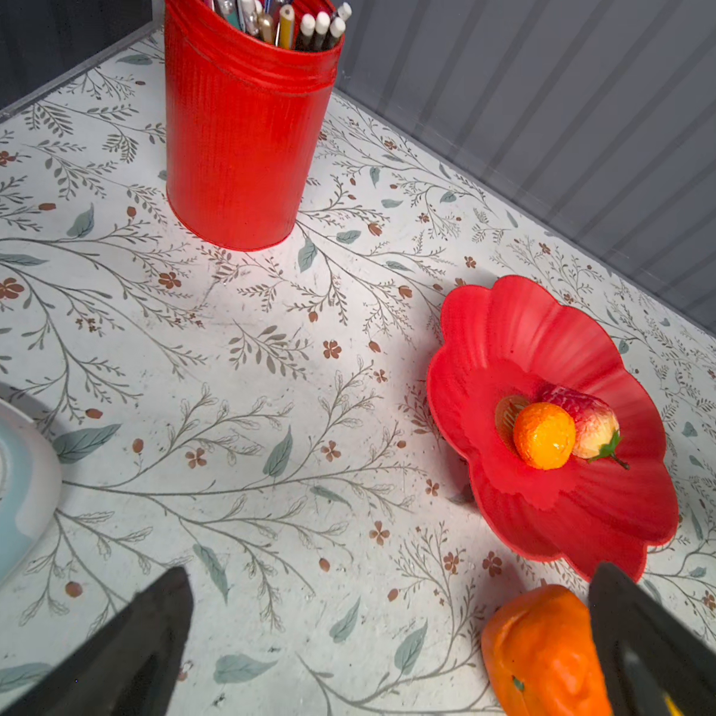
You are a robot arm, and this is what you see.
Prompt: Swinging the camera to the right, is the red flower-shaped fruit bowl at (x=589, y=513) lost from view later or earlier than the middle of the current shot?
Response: Later.

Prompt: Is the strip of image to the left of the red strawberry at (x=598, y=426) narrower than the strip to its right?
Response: No.

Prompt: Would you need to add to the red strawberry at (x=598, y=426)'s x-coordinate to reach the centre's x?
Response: No.

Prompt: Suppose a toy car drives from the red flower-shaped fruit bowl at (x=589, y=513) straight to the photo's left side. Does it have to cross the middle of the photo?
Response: Yes.

